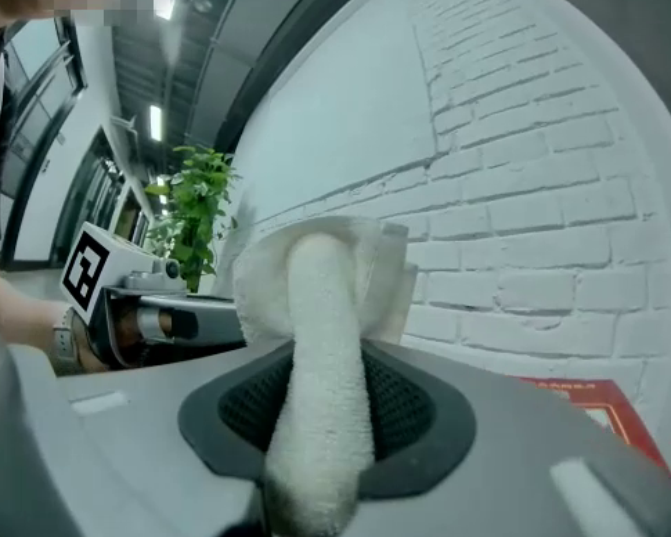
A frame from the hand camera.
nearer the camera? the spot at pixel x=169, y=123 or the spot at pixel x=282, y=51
The spot at pixel x=282, y=51.

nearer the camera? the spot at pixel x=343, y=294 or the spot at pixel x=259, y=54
The spot at pixel x=343, y=294.

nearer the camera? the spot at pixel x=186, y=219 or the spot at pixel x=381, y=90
The spot at pixel x=381, y=90.

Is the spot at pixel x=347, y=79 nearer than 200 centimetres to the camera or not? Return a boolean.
True

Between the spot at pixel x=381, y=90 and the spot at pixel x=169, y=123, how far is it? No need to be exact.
422 centimetres.

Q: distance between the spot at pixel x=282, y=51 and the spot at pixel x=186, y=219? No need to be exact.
205 centimetres.

